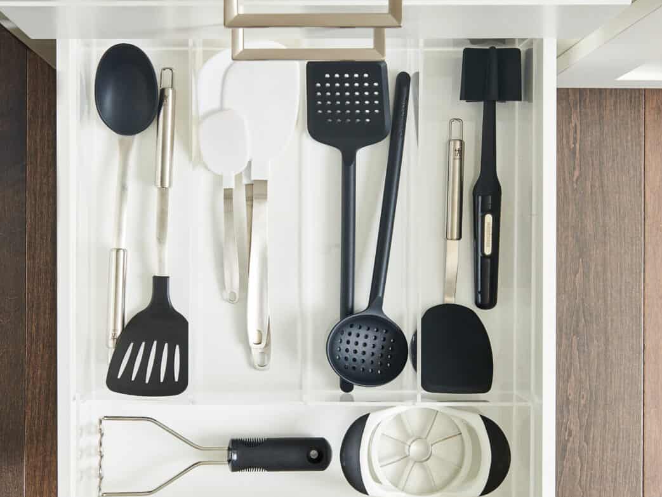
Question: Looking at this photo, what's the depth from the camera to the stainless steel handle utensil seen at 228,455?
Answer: 1104 millimetres

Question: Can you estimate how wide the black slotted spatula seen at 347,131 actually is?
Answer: 82 millimetres

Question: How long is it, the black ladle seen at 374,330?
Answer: 349 millimetres

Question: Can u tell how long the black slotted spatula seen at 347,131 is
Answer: 362 millimetres

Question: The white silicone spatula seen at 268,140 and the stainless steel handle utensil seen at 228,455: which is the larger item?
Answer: the white silicone spatula

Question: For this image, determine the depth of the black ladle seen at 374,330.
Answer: 1104 millimetres

